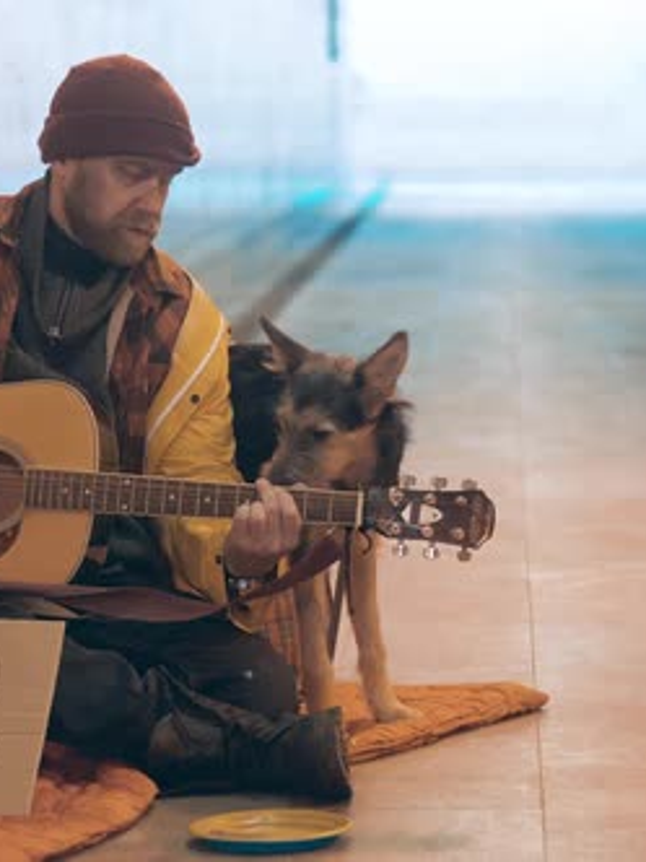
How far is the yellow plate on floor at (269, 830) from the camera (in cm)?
395.7
